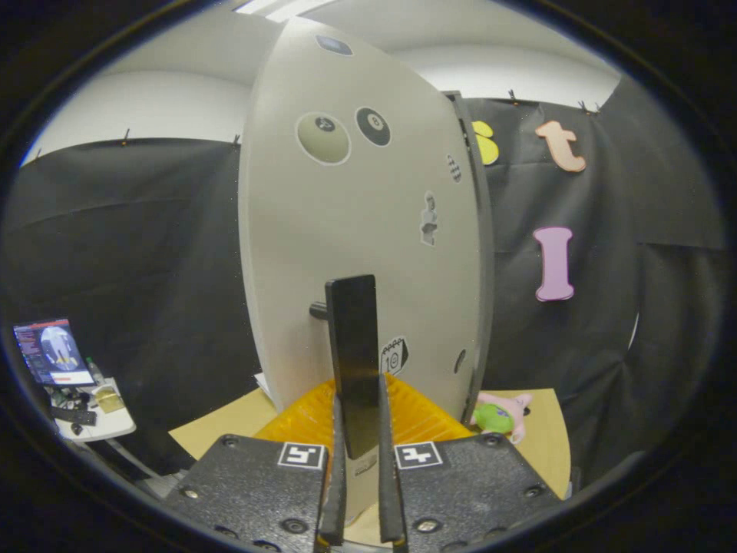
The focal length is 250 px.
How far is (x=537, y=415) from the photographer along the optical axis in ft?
0.450

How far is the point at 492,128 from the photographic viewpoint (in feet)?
0.554

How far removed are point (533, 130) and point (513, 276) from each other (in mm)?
161

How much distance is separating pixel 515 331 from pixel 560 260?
8.1 centimetres

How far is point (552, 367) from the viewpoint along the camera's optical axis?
0.177 m

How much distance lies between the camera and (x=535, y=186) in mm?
165

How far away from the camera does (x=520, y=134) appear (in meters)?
0.159

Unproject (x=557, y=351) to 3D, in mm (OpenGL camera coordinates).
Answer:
(177, -76, -174)

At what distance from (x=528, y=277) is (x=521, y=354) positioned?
8.1cm

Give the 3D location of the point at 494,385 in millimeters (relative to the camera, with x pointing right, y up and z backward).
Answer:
(126, -120, -203)

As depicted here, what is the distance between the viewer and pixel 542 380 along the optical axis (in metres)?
0.183

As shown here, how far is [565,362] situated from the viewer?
6.73 inches

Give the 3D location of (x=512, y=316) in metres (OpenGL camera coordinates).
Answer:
(0.125, -0.038, -0.191)

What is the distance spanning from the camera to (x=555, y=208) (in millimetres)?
161

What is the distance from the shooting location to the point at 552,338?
0.177 m

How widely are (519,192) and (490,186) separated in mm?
26
